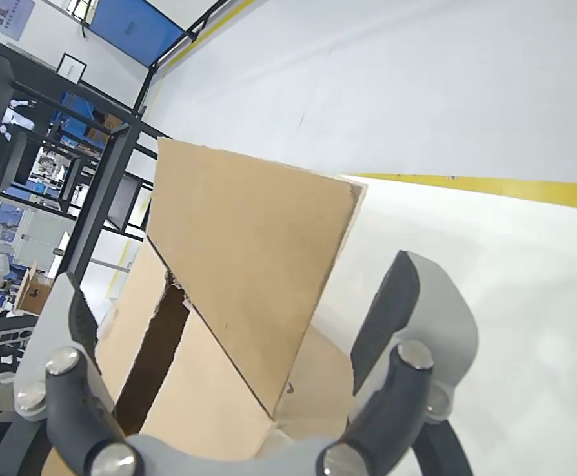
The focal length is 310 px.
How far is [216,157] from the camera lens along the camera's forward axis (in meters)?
0.219

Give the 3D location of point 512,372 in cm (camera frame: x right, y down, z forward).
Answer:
(15.2, 9.3, 22.4)

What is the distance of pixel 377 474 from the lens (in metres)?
0.060

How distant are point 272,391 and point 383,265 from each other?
0.197 m

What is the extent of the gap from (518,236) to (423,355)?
0.727ft

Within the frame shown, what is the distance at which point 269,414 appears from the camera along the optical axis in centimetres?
15.5

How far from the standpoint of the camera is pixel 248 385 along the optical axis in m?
0.169

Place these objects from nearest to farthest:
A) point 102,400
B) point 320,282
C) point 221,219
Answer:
point 102,400, point 320,282, point 221,219

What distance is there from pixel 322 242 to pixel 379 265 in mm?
201

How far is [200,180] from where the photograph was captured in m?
0.241

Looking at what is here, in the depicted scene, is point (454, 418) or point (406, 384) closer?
point (406, 384)

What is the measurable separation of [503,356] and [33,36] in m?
4.512

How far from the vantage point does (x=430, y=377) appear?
75mm

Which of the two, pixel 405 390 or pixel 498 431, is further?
pixel 498 431

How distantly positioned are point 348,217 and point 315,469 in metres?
0.088

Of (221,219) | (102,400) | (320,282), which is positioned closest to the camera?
(102,400)

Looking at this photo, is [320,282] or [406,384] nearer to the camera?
[406,384]

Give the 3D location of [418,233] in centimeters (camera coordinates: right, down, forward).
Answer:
(11.8, -0.1, 30.3)

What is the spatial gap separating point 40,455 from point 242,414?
120 mm

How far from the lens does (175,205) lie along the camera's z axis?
0.285 meters

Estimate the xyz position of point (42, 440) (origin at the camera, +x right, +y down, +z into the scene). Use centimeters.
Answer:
(-5.9, 4.9, 6.5)

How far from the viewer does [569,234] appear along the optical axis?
0.740 feet

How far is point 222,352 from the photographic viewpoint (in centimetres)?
19.4
